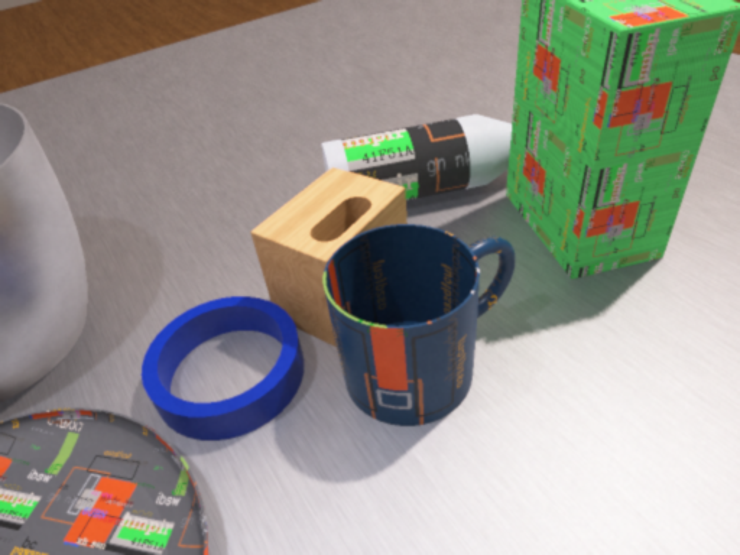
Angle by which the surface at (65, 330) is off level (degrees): 70
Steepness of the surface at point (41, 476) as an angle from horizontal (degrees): 0
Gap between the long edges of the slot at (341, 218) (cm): 2.1
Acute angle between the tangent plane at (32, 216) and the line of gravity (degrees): 2
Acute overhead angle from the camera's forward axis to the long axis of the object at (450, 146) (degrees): 83
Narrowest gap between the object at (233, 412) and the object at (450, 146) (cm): 11.3
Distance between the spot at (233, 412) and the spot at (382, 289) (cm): 11.4
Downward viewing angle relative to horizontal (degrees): 42
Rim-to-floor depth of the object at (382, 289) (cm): 7.9
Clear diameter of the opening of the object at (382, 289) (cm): 7.8
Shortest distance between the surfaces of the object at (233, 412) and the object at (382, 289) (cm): 2.5
